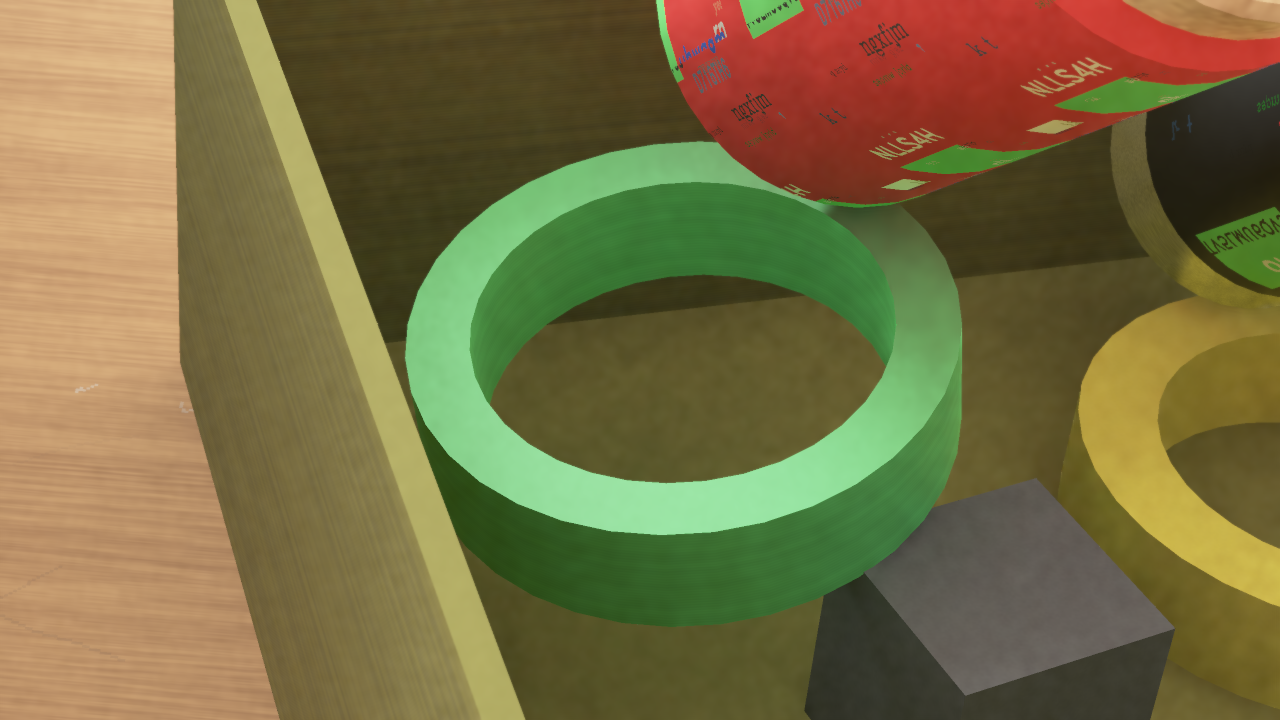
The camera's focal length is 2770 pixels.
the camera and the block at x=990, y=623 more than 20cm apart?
yes

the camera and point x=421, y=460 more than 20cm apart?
yes

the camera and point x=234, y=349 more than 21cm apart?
yes

